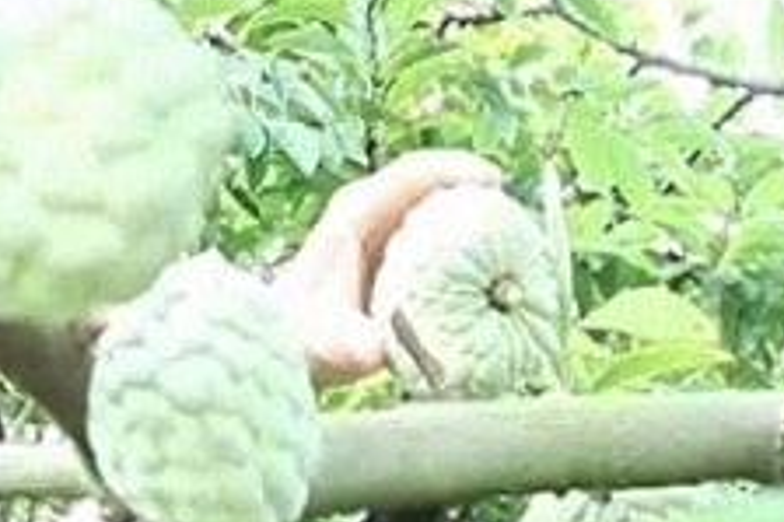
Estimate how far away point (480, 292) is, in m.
1.030
